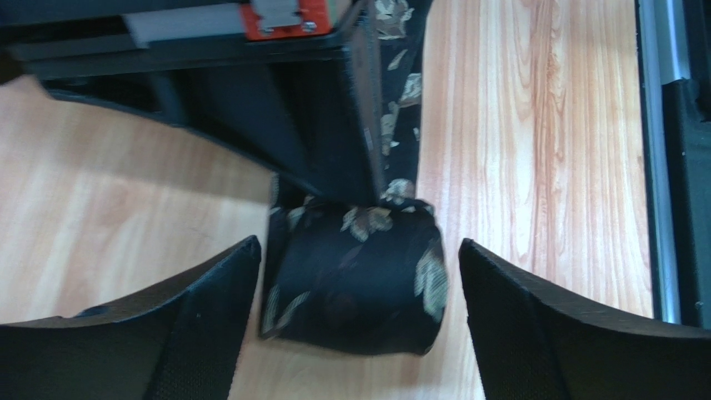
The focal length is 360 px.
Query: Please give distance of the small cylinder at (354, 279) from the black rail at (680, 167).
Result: About 20.8 centimeters.
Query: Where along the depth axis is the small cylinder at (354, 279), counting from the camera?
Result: About 13.0 centimeters.
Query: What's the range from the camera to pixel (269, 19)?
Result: About 7.6 centimeters.
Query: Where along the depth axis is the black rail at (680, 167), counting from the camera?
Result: About 20.7 centimeters.
